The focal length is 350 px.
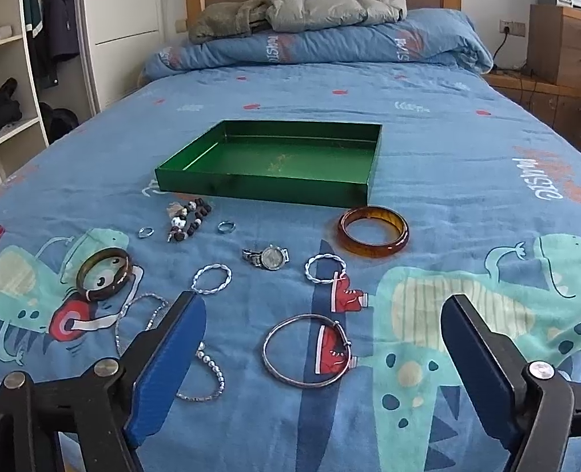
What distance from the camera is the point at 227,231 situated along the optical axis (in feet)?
1.301

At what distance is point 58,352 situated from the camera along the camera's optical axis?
0.902 ft

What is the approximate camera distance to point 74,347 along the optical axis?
28.2cm

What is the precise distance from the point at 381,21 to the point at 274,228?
129.2 cm

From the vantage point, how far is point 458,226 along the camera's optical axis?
361 mm

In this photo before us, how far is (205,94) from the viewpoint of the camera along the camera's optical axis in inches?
39.13

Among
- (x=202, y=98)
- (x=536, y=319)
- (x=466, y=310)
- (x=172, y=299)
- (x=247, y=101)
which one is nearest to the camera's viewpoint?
(x=466, y=310)

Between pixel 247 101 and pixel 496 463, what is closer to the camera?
pixel 496 463

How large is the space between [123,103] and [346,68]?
83.1cm

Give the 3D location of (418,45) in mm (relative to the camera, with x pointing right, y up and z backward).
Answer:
(518, 777, -1222)

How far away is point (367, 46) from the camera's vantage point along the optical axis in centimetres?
125.8

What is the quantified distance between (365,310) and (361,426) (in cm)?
10.4

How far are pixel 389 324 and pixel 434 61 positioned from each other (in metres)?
1.358

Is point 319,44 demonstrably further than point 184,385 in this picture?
Yes

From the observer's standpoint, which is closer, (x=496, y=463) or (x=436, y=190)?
(x=496, y=463)

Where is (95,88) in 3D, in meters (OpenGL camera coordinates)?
(-0.961, 0.678, -1.406)

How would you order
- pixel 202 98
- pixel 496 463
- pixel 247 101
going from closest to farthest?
pixel 496 463 < pixel 247 101 < pixel 202 98

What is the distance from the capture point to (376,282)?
1.024 feet

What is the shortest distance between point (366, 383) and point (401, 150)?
1.353 ft

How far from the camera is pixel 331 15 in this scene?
4.020ft

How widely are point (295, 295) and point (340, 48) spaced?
1.276 meters

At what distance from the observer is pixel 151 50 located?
1783 millimetres

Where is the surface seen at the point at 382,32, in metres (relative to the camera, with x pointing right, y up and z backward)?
(0.368, 0.838, -1.243)
